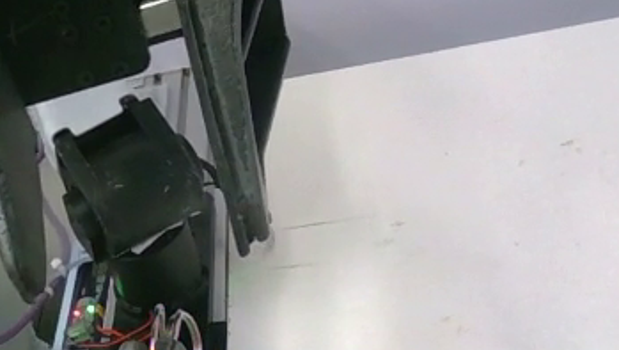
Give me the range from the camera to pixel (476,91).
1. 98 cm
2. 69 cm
2
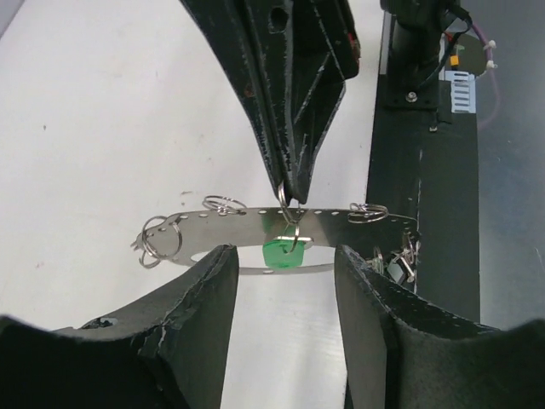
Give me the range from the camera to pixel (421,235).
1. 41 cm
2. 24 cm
1
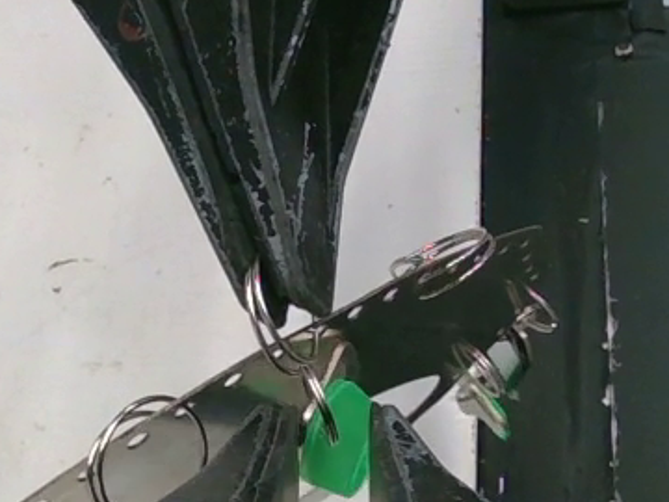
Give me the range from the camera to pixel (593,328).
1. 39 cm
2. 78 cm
1
